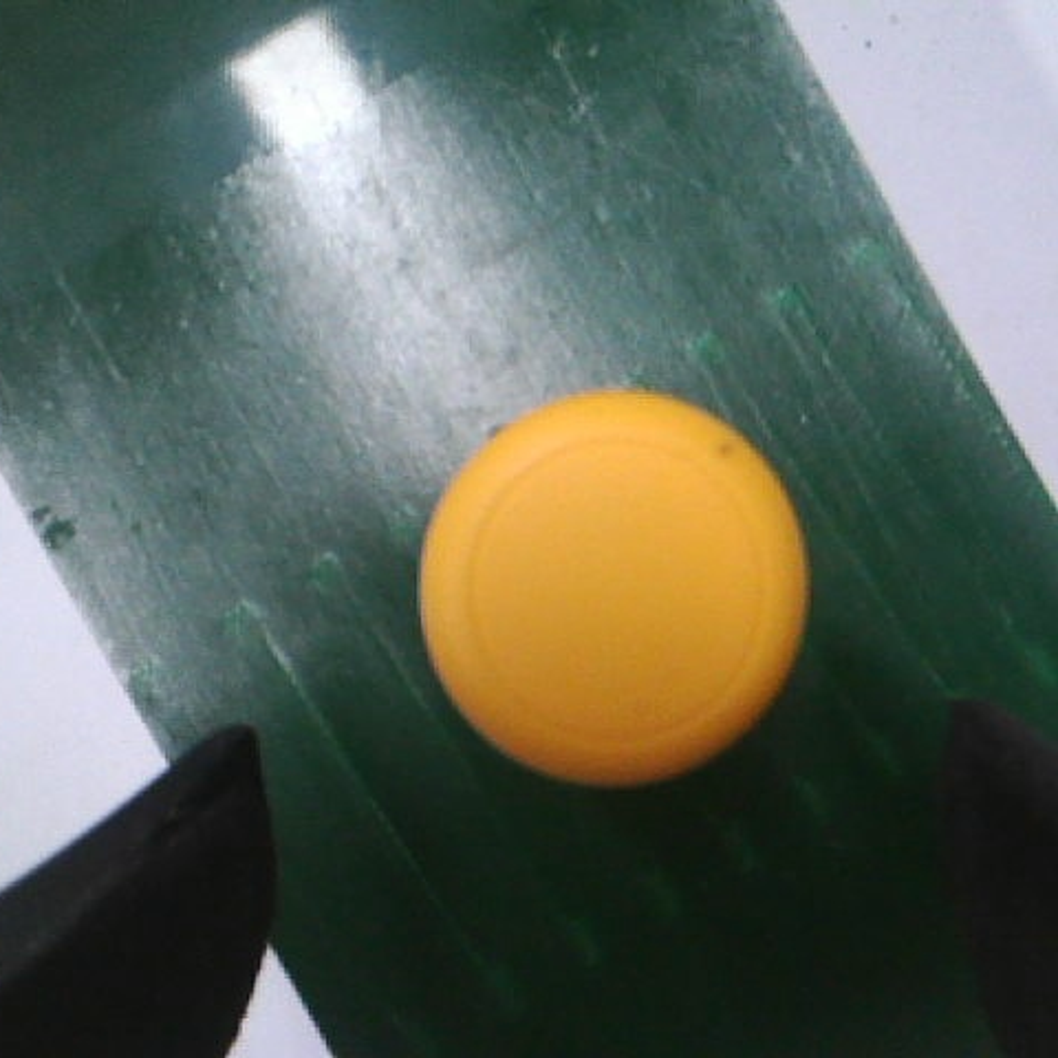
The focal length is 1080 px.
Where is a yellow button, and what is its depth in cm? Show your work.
Pixel: (613, 563)
Opposite edges: (614, 393), (614, 783)
Apparent span = 783 - 393 = 390 px
Actual span ≈ 4.0 cm
Depth = focal length × actual span / apparent span = 1080 × 4.0 / 390 = 11.1 cm
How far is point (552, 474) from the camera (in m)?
0.111
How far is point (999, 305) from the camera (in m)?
0.256
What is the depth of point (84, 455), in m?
0.175
